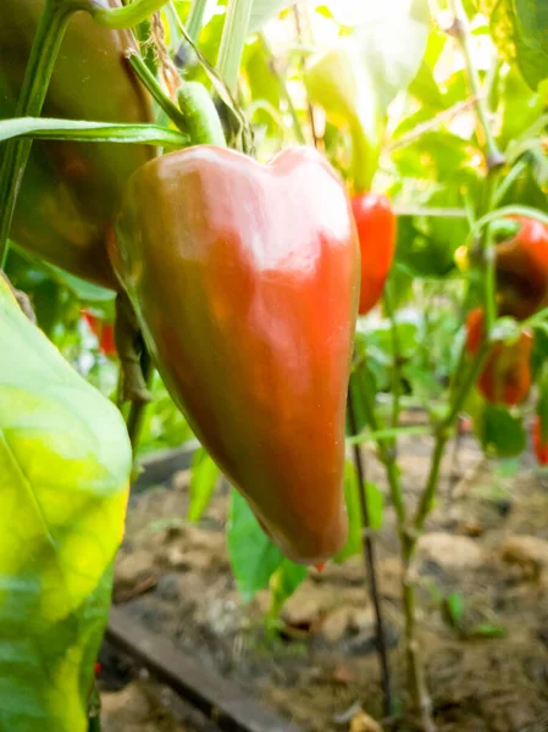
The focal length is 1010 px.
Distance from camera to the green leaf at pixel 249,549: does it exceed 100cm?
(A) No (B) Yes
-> A
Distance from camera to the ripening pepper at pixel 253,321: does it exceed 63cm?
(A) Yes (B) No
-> B
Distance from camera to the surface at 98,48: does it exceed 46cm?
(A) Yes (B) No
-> B
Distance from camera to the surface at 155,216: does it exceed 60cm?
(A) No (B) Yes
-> A
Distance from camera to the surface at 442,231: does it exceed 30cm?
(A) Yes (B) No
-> A
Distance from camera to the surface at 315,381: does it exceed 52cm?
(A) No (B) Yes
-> A
